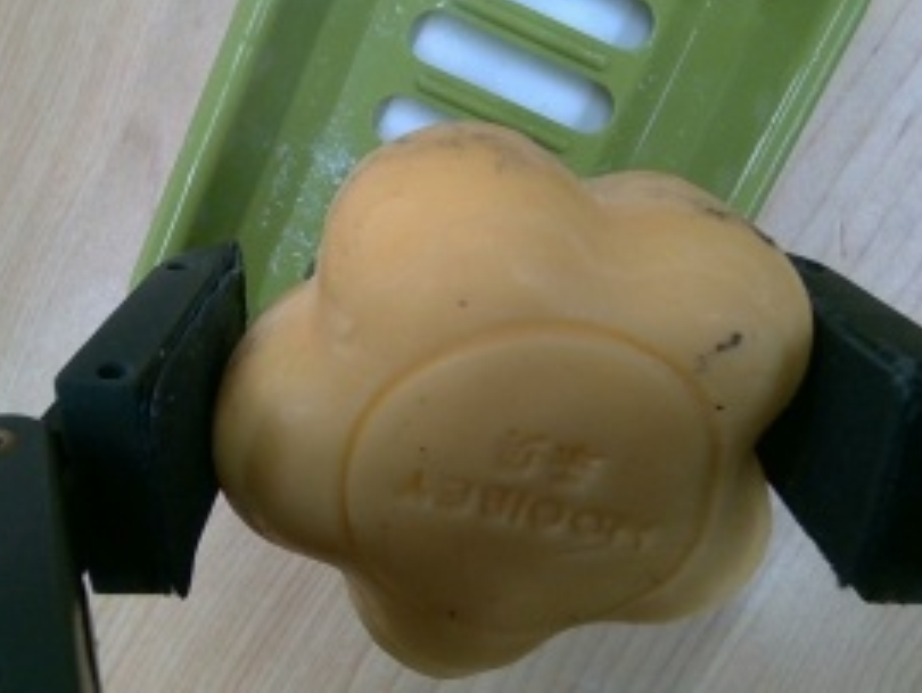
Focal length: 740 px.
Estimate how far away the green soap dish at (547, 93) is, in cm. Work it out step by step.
Physical size ≈ 10.1 cm
Edges: (203, 93), (817, 93)
Apparent size = 817 - 203 = 614 px
Distance from the camera = focal length × physical size / apparent size = 740 × 10.1 / 614 = 12.2 cm
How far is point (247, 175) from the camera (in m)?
0.137
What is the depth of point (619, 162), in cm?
14.5
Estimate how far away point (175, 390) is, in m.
0.070
